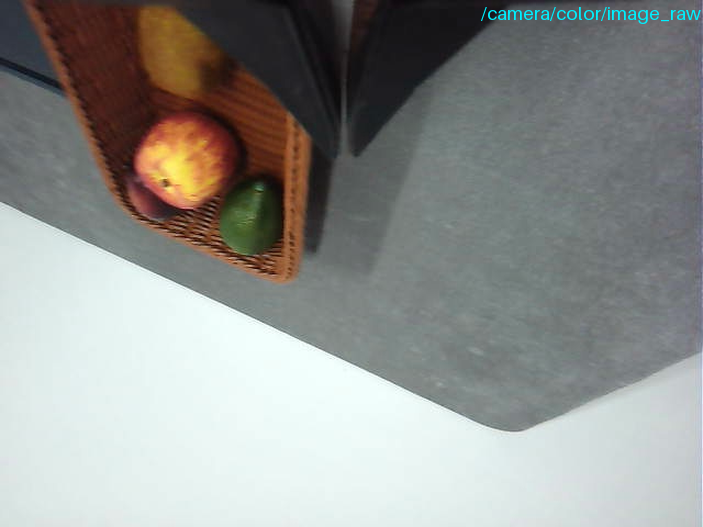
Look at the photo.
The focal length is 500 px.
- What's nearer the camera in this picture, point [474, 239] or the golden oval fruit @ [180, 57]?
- the golden oval fruit @ [180, 57]
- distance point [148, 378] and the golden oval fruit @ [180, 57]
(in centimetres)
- Approximately 52 centimeters.
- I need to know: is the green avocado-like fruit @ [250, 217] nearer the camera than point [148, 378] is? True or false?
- True
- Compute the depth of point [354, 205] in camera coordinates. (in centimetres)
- Approximately 44 centimeters.
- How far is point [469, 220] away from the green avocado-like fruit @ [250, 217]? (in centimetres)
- Looks like 18 centimeters.
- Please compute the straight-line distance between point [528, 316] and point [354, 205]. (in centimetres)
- That's roughly 19 centimeters.
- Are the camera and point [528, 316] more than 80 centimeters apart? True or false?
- False
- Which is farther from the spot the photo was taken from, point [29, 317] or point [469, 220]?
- Point [29, 317], I'd say.
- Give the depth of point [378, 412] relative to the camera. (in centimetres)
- Around 71 centimeters.
